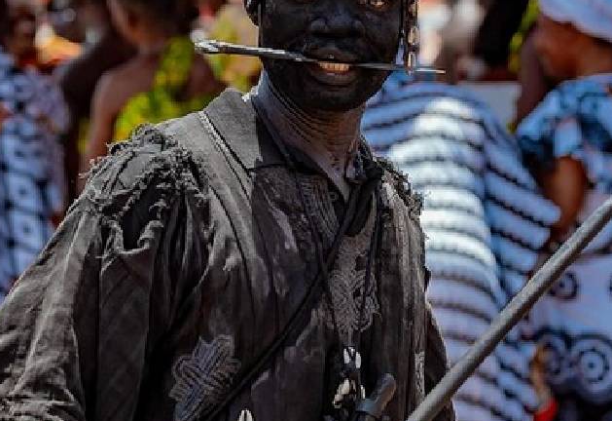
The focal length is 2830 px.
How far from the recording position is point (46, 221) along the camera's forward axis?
1228 centimetres

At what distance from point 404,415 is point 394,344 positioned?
125mm

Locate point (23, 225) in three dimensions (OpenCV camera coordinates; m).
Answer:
(-1.20, 0.06, 12.08)

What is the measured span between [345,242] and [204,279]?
15.0 inches

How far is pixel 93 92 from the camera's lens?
13628 millimetres

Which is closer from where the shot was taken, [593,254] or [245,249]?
[245,249]

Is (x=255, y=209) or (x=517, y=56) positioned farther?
(x=517, y=56)

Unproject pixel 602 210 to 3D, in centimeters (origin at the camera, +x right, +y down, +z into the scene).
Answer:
(41, 0, 394)

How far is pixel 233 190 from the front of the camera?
422 centimetres

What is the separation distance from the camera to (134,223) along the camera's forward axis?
407cm

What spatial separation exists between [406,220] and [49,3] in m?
16.4

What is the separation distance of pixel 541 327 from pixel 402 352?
447 cm

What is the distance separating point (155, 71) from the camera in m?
11.2

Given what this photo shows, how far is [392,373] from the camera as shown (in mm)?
4416

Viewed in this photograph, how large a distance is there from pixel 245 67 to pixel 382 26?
779 centimetres

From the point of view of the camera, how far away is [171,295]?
4.09 m

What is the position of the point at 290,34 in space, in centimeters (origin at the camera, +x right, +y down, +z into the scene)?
(-2, -26, 426)

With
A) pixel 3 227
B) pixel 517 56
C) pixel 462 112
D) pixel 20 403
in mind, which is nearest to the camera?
pixel 20 403

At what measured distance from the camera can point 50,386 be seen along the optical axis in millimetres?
3932

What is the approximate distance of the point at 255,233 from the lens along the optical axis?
4.19 m

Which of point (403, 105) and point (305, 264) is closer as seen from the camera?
point (305, 264)

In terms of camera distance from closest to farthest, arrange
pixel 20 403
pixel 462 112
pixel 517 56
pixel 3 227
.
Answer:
pixel 20 403 → pixel 462 112 → pixel 517 56 → pixel 3 227

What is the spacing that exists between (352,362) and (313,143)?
38 centimetres
